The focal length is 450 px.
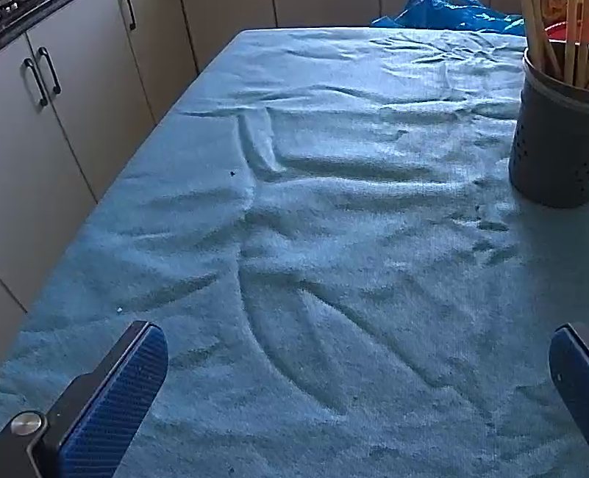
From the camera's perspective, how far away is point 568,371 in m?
0.095

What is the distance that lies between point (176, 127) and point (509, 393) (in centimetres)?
37.5

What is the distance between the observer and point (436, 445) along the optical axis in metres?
0.199

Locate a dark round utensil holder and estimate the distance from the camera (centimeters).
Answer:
[566,139], 25.1 centimeters

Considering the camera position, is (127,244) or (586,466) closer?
(586,466)

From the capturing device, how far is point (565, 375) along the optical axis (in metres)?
0.097

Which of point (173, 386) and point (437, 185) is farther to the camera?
point (437, 185)

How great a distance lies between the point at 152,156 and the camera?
40.3 cm

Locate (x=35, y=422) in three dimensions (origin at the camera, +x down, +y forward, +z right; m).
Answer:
(0.038, 0.076, -0.053)

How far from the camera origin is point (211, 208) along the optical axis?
341 millimetres

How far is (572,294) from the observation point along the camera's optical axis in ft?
0.794

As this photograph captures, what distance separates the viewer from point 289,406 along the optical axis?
22.7 centimetres

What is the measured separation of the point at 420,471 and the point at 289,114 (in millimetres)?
333

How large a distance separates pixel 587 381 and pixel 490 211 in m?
0.236

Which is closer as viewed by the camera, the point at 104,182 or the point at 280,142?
the point at 280,142

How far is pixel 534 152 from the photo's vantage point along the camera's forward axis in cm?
27.8

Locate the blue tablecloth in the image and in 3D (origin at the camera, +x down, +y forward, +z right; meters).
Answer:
[363,292], at (0.033, 0.271, 0.041)

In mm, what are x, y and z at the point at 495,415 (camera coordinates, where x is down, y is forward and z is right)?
(94, 204, 99)

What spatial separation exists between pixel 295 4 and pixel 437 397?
1.472 metres
